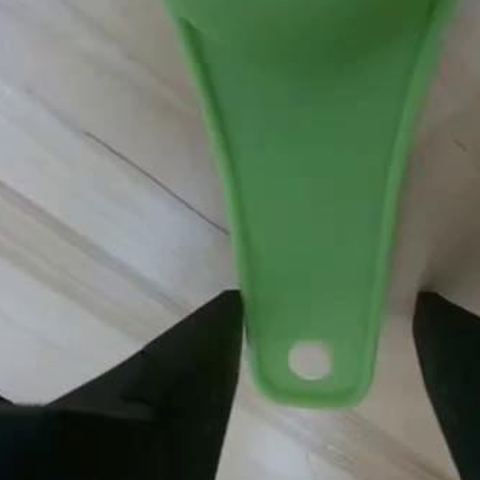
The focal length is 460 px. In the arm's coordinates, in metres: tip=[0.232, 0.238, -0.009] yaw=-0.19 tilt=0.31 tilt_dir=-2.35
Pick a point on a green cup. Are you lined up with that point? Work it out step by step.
Green cup: pixel (310, 142)
Where the gripper would land: (332, 306)
Error right in the picture ≈ -0.006 m
Error up in the picture ≈ 0.042 m
Picture right, in the arm's axes = (cos(yaw), sin(yaw)) = (cos(-0.19), sin(-0.19)) = (0.982, -0.189)
Picture up, in the arm's axes = (-sin(yaw), cos(yaw)) = (0.189, 0.982)
Move = error right · picture right + error up · picture up = -0.006 · (0.982, -0.189) + 0.042 · (0.189, 0.982) = (0.002, 0.042) m
Target = tip + move = (0.232, 0.238) + (0.002, 0.042) = (0.234, 0.280) m
Distance to move = √(0.002² + 0.042²) = 0.042 m
Lined up (within 0.02 m)? 0.042 ≥ 0.02, so no
